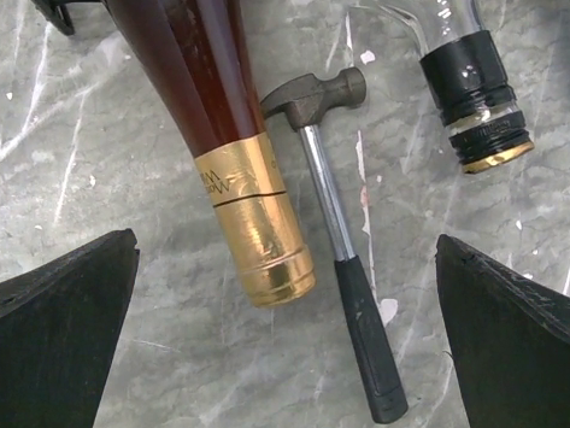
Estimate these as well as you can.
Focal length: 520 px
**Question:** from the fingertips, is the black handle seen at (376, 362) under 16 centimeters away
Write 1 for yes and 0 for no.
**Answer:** 1

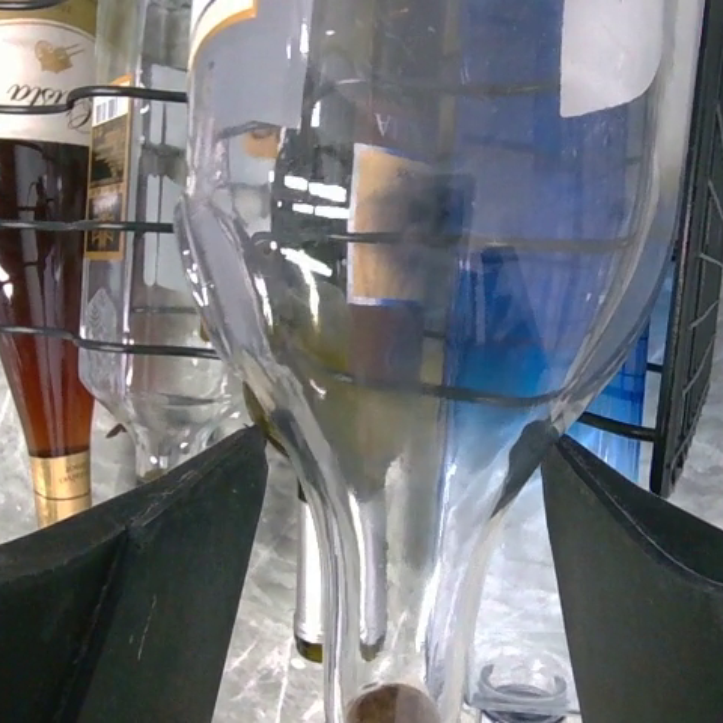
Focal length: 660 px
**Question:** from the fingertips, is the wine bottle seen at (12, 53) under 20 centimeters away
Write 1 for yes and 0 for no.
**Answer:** 0

